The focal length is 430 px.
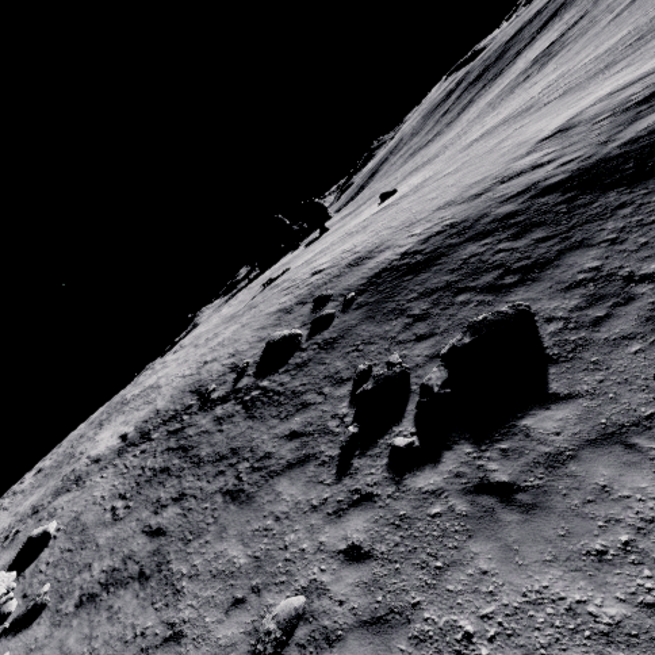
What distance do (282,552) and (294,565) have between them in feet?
1.48

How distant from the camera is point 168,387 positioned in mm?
22087

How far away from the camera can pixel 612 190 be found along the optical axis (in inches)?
468

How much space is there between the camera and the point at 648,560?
204 inches

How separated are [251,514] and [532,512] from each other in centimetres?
568

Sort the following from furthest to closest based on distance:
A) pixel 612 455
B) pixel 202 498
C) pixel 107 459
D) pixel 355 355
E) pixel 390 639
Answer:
pixel 107 459 > pixel 355 355 > pixel 202 498 > pixel 612 455 > pixel 390 639

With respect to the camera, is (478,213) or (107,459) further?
(107,459)

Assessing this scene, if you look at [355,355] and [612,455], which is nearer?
[612,455]

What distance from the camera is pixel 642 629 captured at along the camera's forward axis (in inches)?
187

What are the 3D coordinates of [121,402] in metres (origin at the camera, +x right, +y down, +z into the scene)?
(-14.16, 5.06, 28.58)

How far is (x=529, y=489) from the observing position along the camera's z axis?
260 inches

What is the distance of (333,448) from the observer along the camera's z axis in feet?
32.3

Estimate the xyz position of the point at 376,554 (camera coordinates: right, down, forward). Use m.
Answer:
(0.74, 3.55, 7.09)

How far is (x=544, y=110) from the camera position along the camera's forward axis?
933 inches

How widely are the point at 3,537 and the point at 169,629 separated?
1459cm

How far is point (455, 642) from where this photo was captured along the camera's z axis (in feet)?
18.2

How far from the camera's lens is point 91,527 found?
1284 centimetres

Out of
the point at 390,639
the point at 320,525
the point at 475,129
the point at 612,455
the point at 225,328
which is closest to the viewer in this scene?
the point at 390,639

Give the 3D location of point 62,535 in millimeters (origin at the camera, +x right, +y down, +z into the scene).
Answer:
(-8429, 6557, 13304)

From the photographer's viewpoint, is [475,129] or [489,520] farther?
[475,129]

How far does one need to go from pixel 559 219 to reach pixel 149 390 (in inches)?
875

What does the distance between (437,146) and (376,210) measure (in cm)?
2748

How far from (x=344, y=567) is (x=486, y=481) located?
8.69 feet
